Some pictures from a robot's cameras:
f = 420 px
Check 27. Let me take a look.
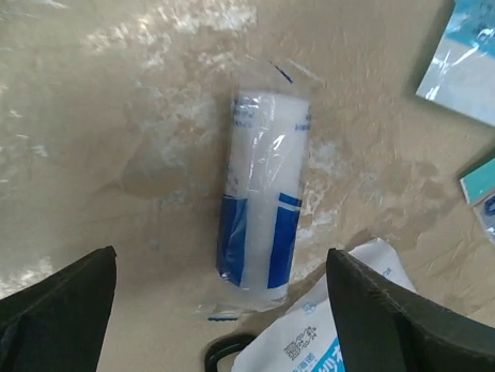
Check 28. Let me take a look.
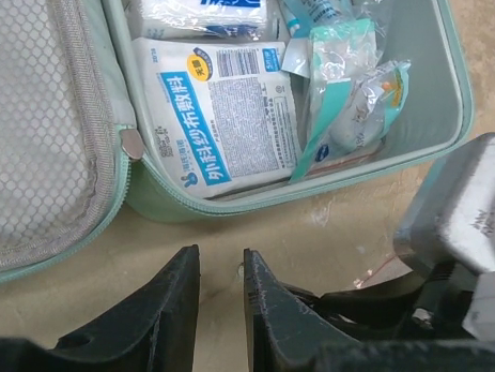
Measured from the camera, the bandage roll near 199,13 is 10 in away.
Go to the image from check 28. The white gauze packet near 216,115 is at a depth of 10 in.
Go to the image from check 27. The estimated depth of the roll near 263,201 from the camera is 6 in.
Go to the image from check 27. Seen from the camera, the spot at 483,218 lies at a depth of 9 in.
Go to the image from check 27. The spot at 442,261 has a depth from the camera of 9 in.
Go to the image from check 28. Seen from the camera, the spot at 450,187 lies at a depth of 4 in.
